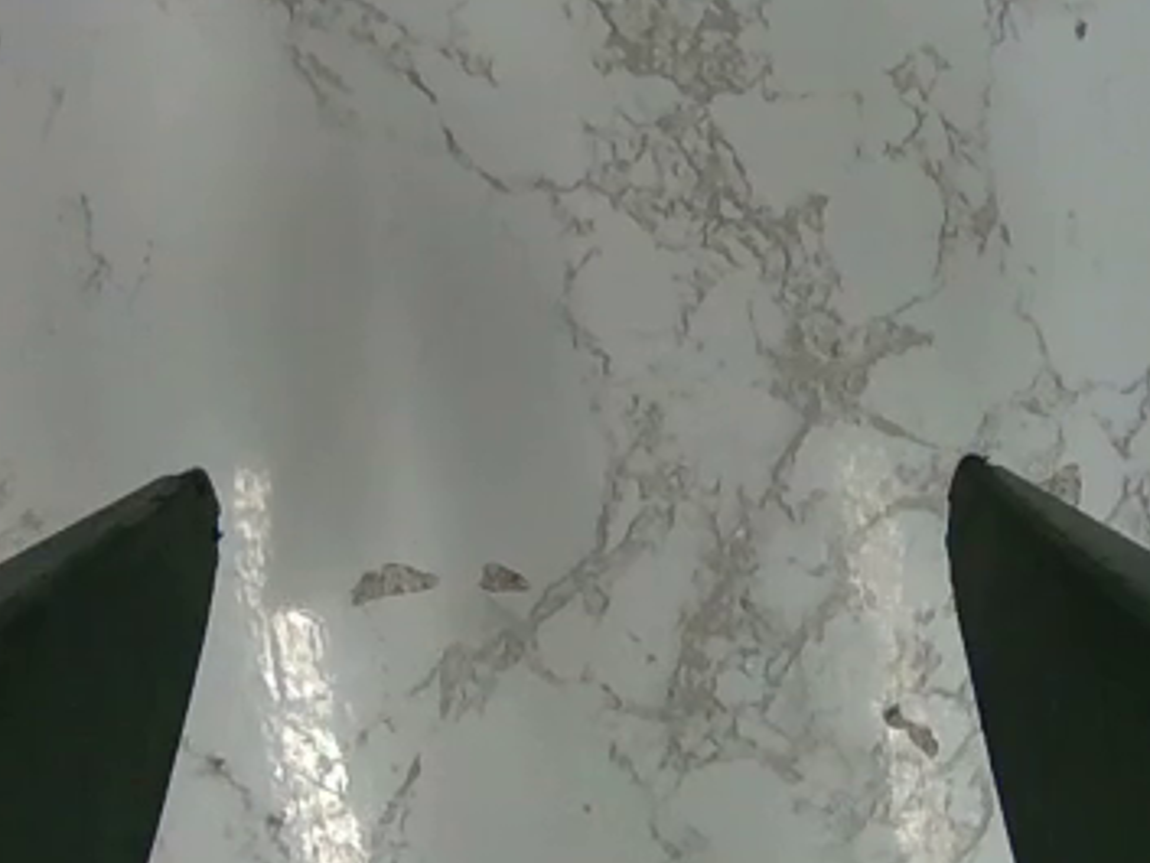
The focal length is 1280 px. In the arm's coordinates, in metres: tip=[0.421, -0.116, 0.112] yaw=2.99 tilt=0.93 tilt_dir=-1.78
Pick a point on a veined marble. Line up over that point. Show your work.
Veined marble: pixel (561, 73)
Where the gripper would land: (541, 461)
Gap right in the image ≈ 0.004 m
Gap up in the image ≈ 0.074 m
Image right, in the arm's axes = (cos(yaw), sin(yaw)) = (cos(2.99), sin(2.99)) = (-0.989, 0.151)
Image up, in the arm's axes = (-sin(yaw), cos(yaw)) = (-0.151, -0.989)
Move = gap right * image right + gap up * image up = 0.004 * (-0.989, 0.151) + 0.074 * (-0.151, -0.989) = (-0.015, -0.073) m
Goal = tip + move = (0.421, -0.116) + (-0.015, -0.073) = (0.406, -0.189) m
Length of the move = sqrt((-0.015)^2 + (-0.073)^2) = 0.075 m
Lined up to begin with (within 0.02 m)? 0.075 >= 0.02, so no
